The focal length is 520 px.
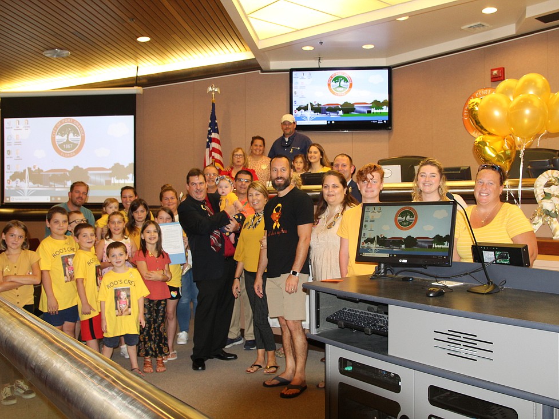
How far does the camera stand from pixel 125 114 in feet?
29.5

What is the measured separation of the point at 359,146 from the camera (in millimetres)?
8285

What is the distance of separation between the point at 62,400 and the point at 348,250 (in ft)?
9.10

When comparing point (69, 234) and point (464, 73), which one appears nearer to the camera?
point (69, 234)

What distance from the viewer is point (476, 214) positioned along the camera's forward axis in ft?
9.64

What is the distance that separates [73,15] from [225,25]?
1.88m

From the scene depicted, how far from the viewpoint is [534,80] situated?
4294 mm

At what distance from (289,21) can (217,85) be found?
2343 millimetres

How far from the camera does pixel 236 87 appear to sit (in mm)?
8848

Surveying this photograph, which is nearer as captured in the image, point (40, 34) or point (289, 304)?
point (289, 304)

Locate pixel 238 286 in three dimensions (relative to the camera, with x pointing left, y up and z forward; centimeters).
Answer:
(35, -66, 445)

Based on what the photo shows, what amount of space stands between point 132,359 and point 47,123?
256 inches

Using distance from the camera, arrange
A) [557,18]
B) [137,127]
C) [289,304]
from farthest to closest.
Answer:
[137,127] > [557,18] > [289,304]

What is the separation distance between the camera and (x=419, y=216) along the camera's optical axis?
8.25ft

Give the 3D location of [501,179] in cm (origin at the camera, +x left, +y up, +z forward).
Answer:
(-125, 17, 289)

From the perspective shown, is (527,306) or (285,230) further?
(285,230)

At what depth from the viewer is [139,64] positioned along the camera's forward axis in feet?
29.1

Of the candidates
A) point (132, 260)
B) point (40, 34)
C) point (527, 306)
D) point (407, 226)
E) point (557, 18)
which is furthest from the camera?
point (40, 34)

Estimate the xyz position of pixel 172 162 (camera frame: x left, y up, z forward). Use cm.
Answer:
(191, 84, 931)

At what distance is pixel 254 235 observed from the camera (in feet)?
13.8

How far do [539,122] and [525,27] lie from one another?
2.89 metres

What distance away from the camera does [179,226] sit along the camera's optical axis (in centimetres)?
437

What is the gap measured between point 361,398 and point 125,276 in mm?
2231
